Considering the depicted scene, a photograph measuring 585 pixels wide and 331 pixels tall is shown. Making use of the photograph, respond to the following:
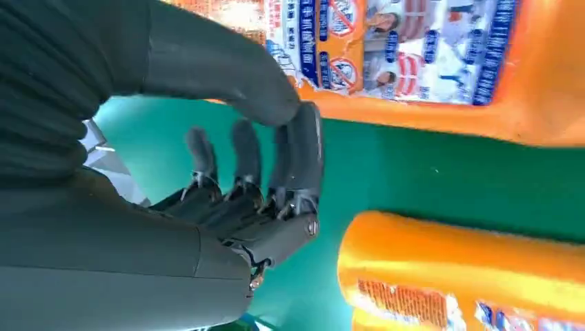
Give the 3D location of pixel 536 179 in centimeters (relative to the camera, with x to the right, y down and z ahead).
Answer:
(14.7, 0.7, 17.9)

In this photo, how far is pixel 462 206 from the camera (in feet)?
0.704

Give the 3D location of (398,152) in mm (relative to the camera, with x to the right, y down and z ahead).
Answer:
(75, -11, 211)

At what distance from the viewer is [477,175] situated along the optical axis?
0.195m

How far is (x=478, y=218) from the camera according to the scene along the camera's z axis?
0.705 ft

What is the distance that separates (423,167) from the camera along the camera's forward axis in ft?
0.688

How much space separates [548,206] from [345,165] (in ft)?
0.439

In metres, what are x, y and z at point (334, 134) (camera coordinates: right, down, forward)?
(0.031, -0.025, 0.228)

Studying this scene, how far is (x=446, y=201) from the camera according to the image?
0.218 meters

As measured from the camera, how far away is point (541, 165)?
17.3 centimetres

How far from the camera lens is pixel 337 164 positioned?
244 millimetres

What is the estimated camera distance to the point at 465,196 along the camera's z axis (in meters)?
0.208

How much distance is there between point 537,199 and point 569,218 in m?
0.023

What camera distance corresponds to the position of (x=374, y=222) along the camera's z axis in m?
0.231
